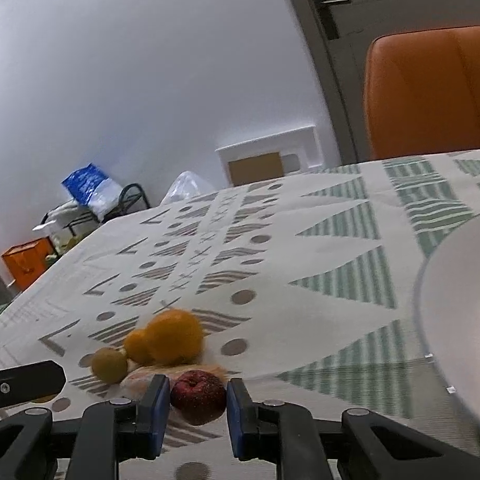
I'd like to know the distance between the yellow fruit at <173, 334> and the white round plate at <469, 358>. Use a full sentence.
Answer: The direct distance between the yellow fruit at <173, 334> and the white round plate at <469, 358> works out to 0.171 m.
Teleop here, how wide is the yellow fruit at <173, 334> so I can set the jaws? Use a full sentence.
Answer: The width across the yellow fruit at <173, 334> works out to 0.037 m.
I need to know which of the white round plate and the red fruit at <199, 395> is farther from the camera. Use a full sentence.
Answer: Ranking the white round plate and the red fruit at <199, 395> by depth, the farther comes out as the white round plate.
